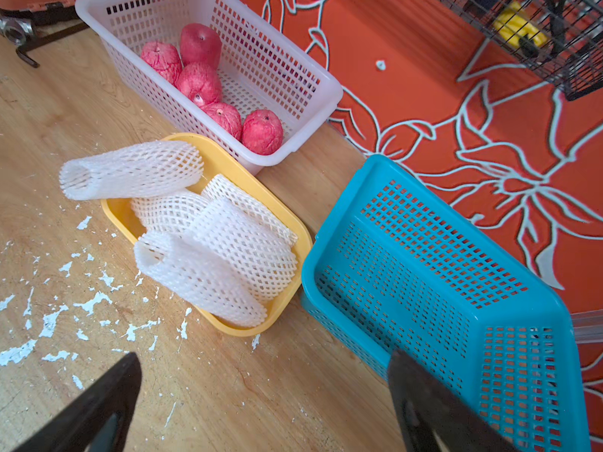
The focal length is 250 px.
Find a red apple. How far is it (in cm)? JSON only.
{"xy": [199, 38], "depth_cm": 44.4}
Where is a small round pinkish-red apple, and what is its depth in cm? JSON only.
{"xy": [262, 134], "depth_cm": 39.3}
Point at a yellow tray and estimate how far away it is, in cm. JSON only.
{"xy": [219, 164], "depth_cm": 36.2}
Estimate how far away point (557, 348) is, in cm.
32.6
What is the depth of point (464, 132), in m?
0.445
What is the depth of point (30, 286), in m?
0.272
